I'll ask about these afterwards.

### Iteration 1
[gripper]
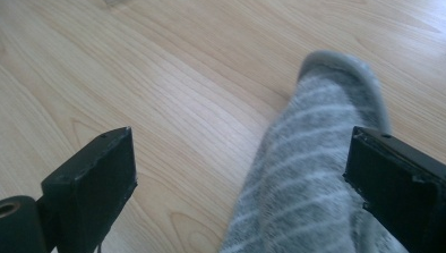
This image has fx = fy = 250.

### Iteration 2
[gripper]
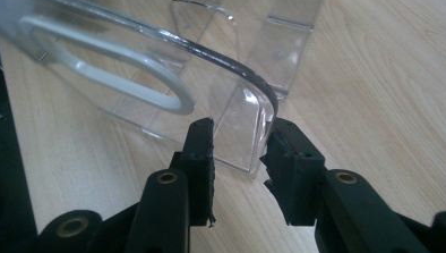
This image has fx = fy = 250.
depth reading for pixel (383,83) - 0.217 m
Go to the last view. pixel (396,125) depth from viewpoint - 0.202 m
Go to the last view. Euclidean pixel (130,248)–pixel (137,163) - 0.165 m
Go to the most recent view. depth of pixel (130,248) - 0.048 m
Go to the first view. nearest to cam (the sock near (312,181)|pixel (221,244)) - The sock near (312,181)
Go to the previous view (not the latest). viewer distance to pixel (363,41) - 0.235 m
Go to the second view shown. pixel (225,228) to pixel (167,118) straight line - 0.104 m
